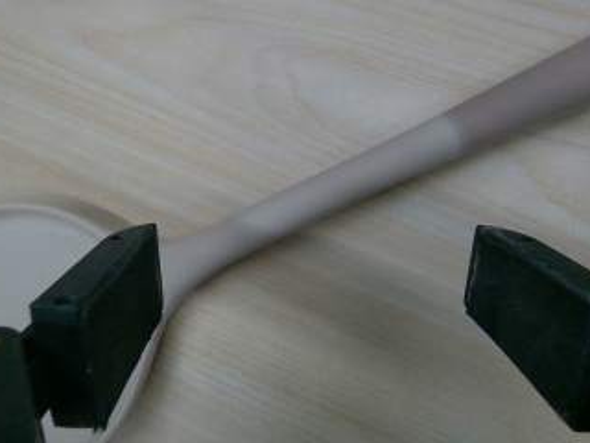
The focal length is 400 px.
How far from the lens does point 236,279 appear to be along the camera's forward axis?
0.141 m

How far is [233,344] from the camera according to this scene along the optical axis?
0.452 ft

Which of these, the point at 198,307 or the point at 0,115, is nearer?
the point at 198,307

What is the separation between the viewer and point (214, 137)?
0.493 ft

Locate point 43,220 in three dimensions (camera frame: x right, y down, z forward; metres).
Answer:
(-0.099, 0.000, 0.152)

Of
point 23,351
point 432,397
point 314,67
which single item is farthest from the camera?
point 314,67

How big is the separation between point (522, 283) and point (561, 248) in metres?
0.066

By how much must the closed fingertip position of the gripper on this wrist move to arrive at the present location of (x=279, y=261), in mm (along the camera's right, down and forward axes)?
(-10, 7, 28)

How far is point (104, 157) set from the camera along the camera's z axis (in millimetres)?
154

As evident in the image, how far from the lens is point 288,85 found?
0.494ft

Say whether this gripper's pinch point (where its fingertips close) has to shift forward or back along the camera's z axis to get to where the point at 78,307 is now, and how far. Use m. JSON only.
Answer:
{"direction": "back", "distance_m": 0.050}

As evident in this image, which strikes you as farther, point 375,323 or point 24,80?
point 24,80

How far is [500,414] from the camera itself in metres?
0.127

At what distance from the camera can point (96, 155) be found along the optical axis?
0.154 meters

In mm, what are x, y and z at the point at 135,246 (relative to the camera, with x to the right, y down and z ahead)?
(-34, 5, 83)

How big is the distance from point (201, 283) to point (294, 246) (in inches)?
1.40

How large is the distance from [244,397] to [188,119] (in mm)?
103

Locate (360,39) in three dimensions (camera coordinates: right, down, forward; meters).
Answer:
(0.024, -0.068, 0.150)

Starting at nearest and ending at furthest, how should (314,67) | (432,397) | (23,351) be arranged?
(23,351) → (432,397) → (314,67)

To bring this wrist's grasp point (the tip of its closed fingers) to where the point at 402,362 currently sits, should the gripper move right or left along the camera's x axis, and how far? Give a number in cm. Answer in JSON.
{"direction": "right", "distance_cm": 3.1}

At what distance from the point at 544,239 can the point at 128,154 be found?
151 millimetres

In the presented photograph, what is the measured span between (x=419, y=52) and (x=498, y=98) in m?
0.034

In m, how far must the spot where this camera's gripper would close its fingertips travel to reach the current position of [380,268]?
0.036

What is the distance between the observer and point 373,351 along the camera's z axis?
0.133m

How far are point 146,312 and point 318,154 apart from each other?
8.4 cm

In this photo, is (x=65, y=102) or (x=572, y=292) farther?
(x=65, y=102)

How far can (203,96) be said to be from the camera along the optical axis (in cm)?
15.3
